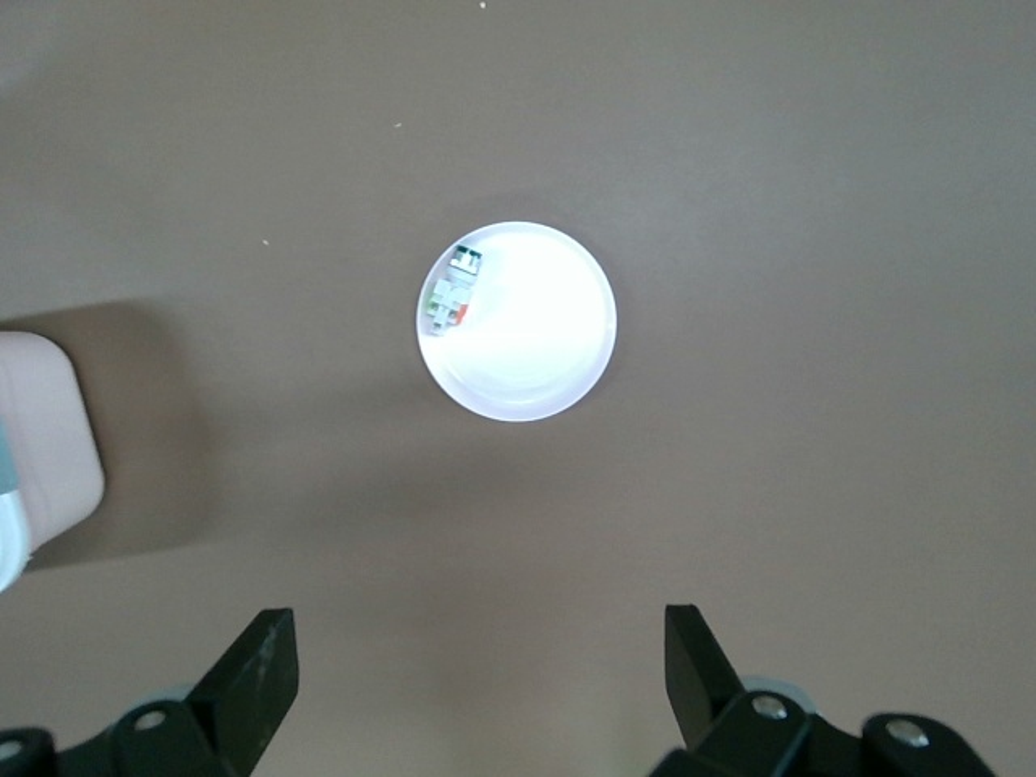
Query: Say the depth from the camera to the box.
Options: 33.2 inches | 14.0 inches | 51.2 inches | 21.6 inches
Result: 21.6 inches
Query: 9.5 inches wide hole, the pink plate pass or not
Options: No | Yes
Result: Yes
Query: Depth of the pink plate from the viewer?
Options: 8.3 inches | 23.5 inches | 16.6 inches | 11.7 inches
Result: 23.5 inches
